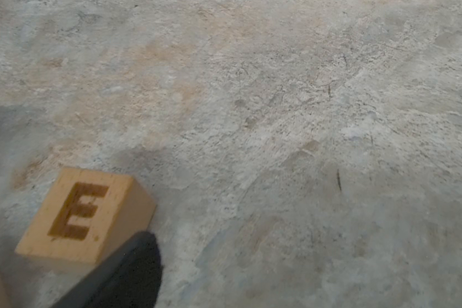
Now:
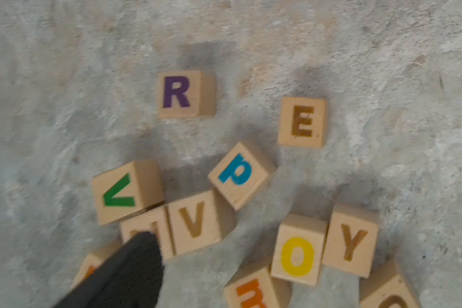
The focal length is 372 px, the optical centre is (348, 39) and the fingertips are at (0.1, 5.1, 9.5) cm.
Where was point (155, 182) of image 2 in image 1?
out of view
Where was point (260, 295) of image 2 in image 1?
out of view
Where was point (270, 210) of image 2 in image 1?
out of view
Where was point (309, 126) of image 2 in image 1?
[88, 219]
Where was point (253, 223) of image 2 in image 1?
out of view
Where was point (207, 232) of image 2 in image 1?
out of view
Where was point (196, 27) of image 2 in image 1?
out of view
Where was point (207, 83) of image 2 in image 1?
out of view
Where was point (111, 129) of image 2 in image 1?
out of view
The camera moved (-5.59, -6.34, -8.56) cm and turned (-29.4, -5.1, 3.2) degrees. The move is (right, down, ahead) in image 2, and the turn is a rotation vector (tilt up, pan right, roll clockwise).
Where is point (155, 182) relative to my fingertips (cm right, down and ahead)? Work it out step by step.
In image 1: out of view, so can't triangulate
Depth ≈ 26.2 cm
Right of the camera ≈ -13.5 cm
Down from the camera ≈ 9.4 cm
Offset = (right, down, depth) - fingertips = (-13.5, 9.4, 26.2) - (0.1, 5.1, 9.5) = (-13.6, 4.3, 16.7) cm
Between the fingers? no
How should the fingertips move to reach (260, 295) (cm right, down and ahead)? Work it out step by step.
In image 1: out of view, so can't triangulate
Depth ≈ 22.5 cm
Right of the camera ≈ -5.3 cm
Down from the camera ≈ 14.4 cm
Offset = (right, down, depth) - fingertips = (-5.3, 14.4, 22.5) - (0.1, 5.1, 9.5) = (-5.4, 9.3, 13.0) cm
Between the fingers? no
